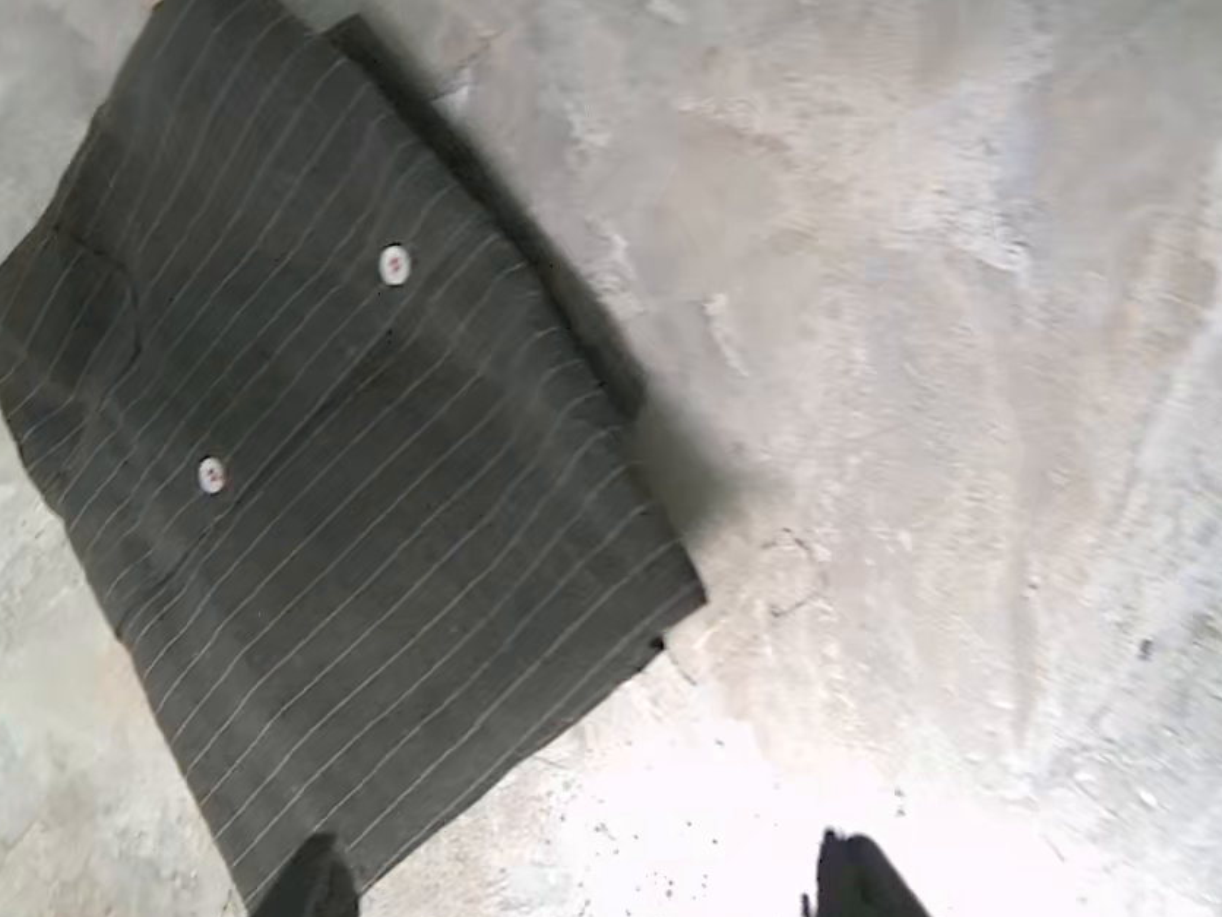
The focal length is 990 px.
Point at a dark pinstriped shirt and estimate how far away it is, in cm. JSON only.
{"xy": [309, 416], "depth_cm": 34.0}
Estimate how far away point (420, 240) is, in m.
0.317
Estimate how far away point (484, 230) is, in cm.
31.3
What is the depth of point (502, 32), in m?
0.330
